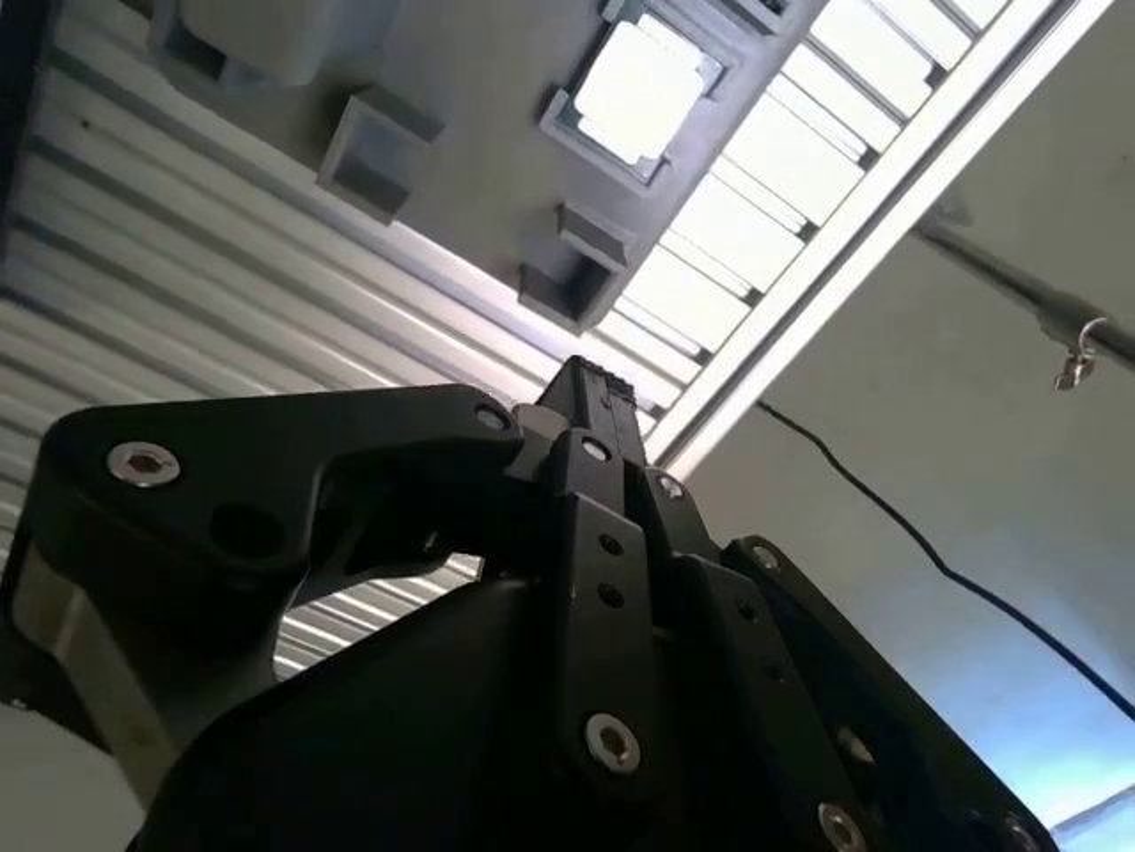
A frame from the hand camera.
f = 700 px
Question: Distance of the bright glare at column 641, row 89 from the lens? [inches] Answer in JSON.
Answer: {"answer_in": 11.0}

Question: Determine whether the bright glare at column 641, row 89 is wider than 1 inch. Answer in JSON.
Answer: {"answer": true}

